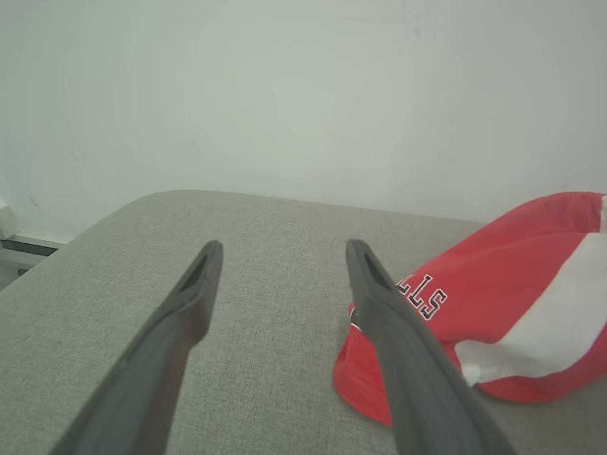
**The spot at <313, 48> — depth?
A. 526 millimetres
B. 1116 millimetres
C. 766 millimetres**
A. 526 millimetres

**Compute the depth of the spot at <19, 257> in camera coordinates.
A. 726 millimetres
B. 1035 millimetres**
A. 726 millimetres

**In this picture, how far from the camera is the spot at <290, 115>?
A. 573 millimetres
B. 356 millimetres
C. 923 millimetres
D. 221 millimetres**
A. 573 millimetres

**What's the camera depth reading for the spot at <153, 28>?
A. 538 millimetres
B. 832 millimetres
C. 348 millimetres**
A. 538 millimetres

